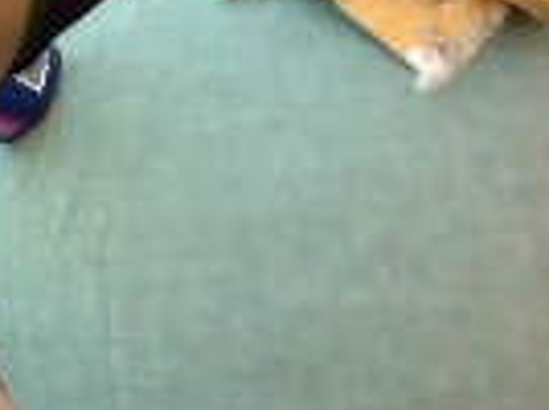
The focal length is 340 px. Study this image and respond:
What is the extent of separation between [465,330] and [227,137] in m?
0.16

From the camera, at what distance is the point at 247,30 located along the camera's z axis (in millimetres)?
212

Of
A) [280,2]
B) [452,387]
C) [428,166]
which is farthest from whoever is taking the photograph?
[280,2]

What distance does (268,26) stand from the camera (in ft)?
0.69

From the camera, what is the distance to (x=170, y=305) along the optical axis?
0.17m

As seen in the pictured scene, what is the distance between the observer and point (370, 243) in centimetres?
15.9

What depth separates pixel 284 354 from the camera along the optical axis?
0.15 metres

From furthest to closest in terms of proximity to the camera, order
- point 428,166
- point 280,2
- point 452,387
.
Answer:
point 280,2 > point 428,166 > point 452,387

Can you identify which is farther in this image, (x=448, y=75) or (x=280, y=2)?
(x=280, y=2)

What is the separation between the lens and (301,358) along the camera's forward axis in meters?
0.15

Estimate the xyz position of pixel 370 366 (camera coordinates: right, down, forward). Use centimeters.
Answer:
(4.3, 7.7, 14.3)

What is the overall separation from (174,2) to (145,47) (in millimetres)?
52

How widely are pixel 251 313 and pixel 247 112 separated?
0.11m

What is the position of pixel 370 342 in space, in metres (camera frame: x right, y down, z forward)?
(0.043, 0.066, 0.146)

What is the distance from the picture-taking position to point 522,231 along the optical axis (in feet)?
0.47

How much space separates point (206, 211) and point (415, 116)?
0.13 meters

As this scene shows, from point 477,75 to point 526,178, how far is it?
0.07m

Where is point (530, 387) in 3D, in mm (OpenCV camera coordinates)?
(125, 99, 121)

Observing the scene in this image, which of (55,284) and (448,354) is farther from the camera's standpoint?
(55,284)

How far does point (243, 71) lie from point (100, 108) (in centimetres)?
11.0

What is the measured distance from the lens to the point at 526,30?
0.567 ft

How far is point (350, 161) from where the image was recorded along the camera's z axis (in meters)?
0.17

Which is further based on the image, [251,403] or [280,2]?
[280,2]
